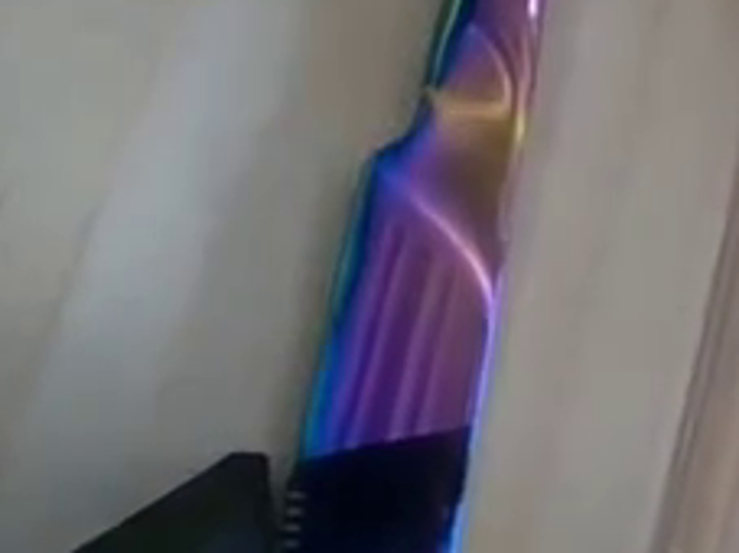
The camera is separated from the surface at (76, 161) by 109 millimeters.
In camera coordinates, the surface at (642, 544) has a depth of 125 millimeters.
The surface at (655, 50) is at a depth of 136 millimeters.
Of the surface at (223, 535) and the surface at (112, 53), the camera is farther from the surface at (112, 53).
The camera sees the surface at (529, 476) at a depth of 121 millimeters.
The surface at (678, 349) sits 131 millimeters from the camera.
